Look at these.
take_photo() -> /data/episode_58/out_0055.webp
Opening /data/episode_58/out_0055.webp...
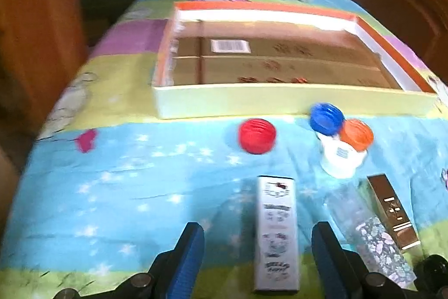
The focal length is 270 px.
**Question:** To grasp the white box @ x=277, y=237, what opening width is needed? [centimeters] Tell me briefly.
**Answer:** 2.6 centimeters wide.

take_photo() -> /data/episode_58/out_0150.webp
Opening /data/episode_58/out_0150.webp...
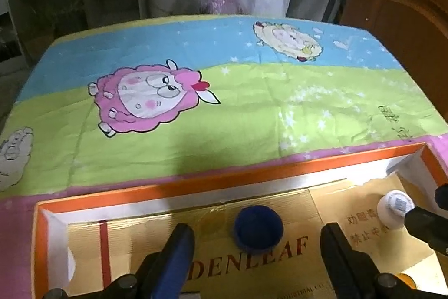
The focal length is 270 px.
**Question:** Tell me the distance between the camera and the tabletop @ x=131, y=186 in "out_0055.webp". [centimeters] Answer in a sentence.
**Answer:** The depth is 17.0 centimeters.

